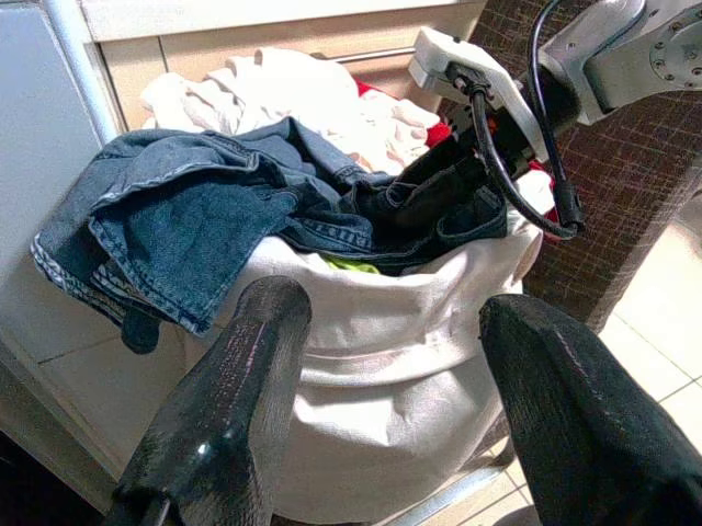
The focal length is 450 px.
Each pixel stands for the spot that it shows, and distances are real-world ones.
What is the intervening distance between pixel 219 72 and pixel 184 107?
64 mm

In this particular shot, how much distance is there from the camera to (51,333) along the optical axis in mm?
390

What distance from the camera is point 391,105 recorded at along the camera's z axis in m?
0.51

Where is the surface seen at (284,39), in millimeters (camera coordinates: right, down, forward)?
(-86, -277, 549)

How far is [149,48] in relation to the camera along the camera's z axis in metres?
0.48

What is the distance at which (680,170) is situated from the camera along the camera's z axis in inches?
17.07

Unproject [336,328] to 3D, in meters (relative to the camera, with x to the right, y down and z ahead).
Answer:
(-0.012, 0.042, 0.291)

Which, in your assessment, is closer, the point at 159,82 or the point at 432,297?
the point at 432,297

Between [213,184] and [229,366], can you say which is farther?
[213,184]

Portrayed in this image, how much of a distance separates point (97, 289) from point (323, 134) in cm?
26.0

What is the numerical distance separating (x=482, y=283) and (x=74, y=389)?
41.2cm

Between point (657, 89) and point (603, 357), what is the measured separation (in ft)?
0.81

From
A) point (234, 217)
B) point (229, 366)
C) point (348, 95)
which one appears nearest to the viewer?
point (229, 366)

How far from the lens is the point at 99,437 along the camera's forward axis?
0.53m

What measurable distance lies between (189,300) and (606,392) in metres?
0.25

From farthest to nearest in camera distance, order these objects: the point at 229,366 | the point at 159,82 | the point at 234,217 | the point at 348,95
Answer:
the point at 348,95
the point at 159,82
the point at 234,217
the point at 229,366

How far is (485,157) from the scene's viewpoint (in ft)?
0.69

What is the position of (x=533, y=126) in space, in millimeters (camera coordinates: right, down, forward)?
(104, -80, 258)

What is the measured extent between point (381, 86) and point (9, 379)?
0.57m

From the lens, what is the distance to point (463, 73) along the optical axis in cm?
23.6

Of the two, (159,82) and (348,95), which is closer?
(159,82)

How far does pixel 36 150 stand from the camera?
0.951 feet

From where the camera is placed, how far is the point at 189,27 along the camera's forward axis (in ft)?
1.58
